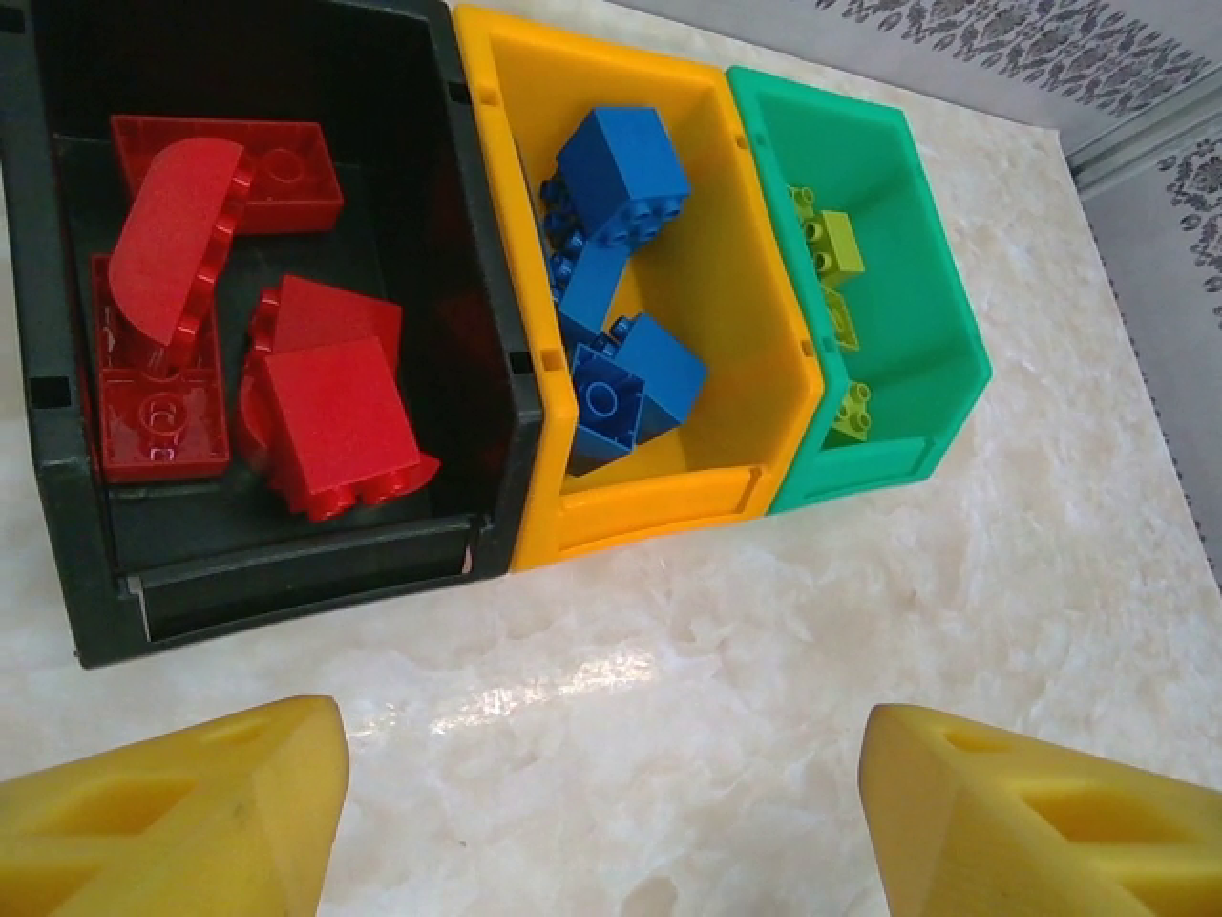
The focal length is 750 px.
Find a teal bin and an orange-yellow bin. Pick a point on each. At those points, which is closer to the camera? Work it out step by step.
Teal bin: pixel (842, 148), depth: about 36.1 cm
Orange-yellow bin: pixel (711, 277), depth: about 31.1 cm
Comparison: 31.1 < 36.1
Answer: orange-yellow bin
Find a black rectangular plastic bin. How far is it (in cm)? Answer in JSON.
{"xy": [294, 67], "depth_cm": 23.5}
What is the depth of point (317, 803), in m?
0.087
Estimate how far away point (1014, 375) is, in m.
0.519
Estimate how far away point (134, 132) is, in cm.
23.1
